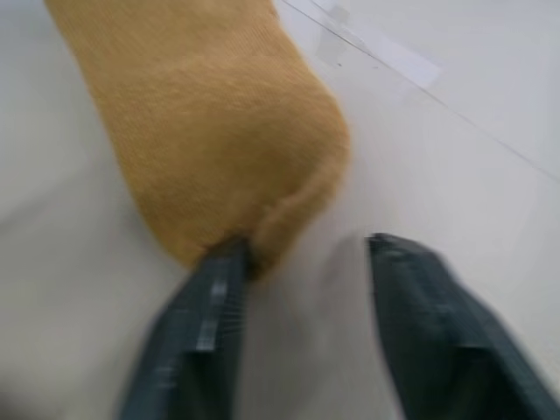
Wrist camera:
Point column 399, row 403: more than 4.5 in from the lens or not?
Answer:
No
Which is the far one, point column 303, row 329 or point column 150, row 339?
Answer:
Point column 303, row 329
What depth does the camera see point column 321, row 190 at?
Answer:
About 3.7 in
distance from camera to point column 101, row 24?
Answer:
About 4.8 in
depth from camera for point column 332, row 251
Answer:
About 4.2 in
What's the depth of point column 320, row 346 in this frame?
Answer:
About 3.7 in
